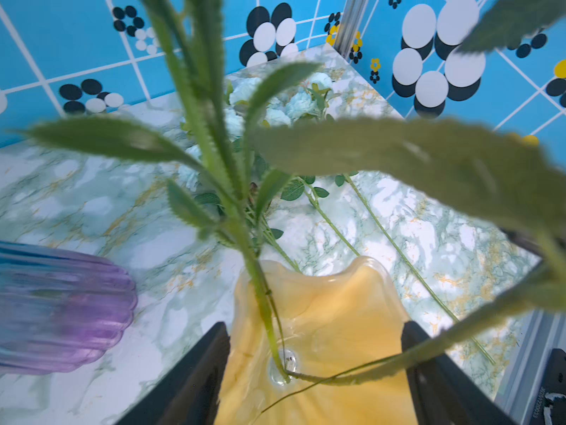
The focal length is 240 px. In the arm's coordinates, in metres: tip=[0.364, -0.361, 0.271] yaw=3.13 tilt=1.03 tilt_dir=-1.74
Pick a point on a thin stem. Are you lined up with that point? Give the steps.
Thin stem: pixel (449, 312)
Spot straight below the gripper: (260, 345)
Gap right in the image ≈ 0.299 m
Gap up in the image ≈ 0.045 m
Image right, in the arm's axes = (cos(yaw), sin(yaw)) = (cos(3.13), sin(3.13)) = (-1.000, 0.012)
Image up, in the arm's axes = (-sin(yaw), cos(yaw)) = (-0.012, -1.000)
Move = gap right * image right + gap up * image up = 0.299 * (-1.000, 0.012) + 0.045 * (-0.012, -1.000) = (-0.300, -0.041) m
New position = tip + move = (0.364, -0.361) + (-0.300, -0.041) = (0.064, -0.402) m
Distance to move = sqrt((-0.300)^2 + (-0.041)^2) = 0.303 m
Lined up (within 0.02 m)? 0.303 >= 0.02, so no
